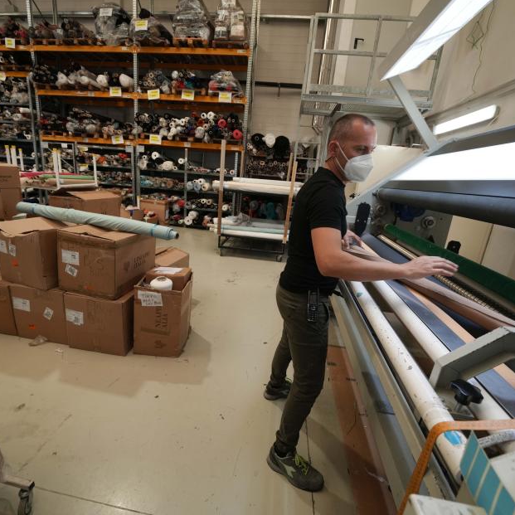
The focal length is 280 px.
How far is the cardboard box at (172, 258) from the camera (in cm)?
230.5
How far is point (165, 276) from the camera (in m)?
1.875
